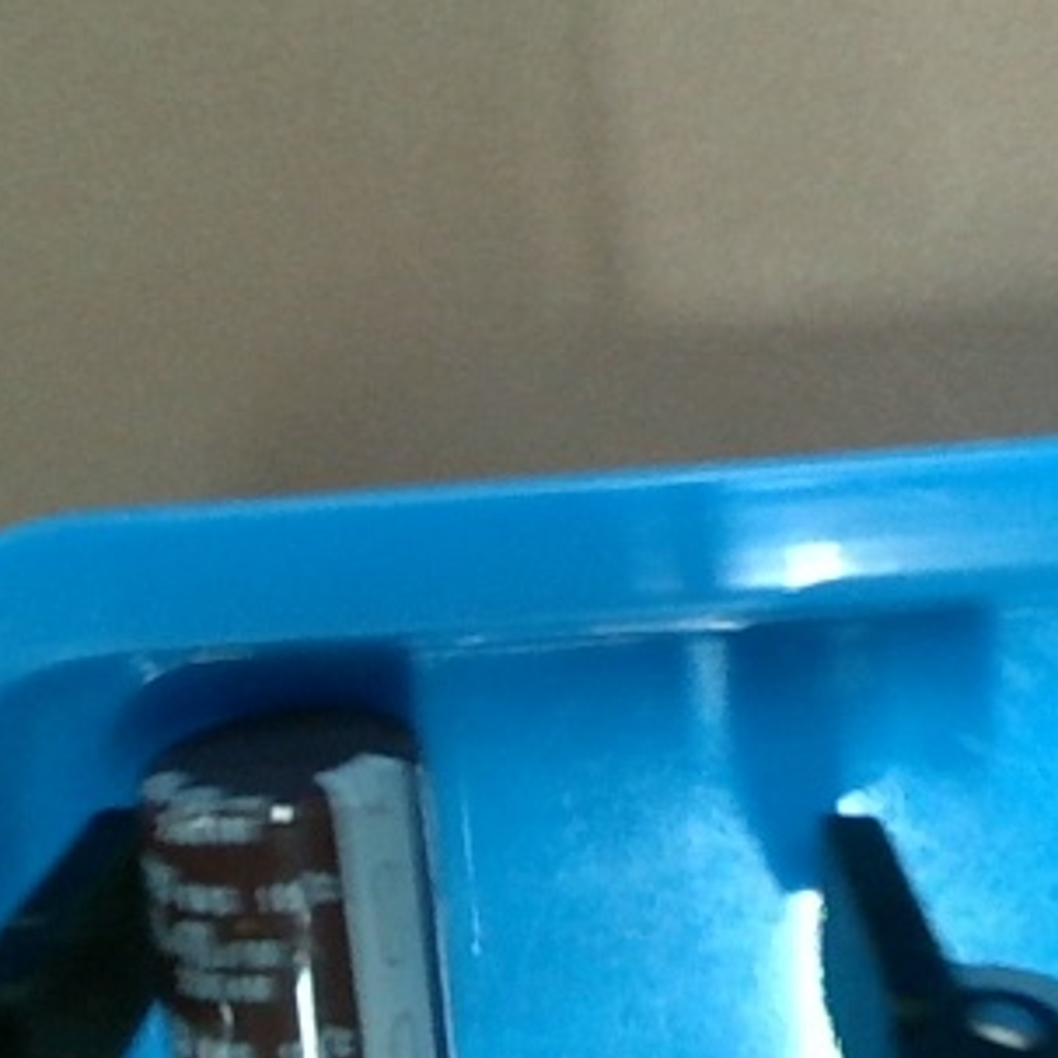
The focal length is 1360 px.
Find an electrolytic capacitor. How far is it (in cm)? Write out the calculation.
Pixel: (288, 975)
Edges: (162, 986), (439, 953)
Apparent size = √((439 - 162)² + (986 - 953)²) = 279 px
True size ≈ 2.7 cm
Depth = focal length · true size / apparent size = 1360 · 2.7 / 279 = 13.2 cm
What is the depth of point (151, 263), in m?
0.152
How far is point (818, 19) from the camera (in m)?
0.148
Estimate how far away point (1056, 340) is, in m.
0.152
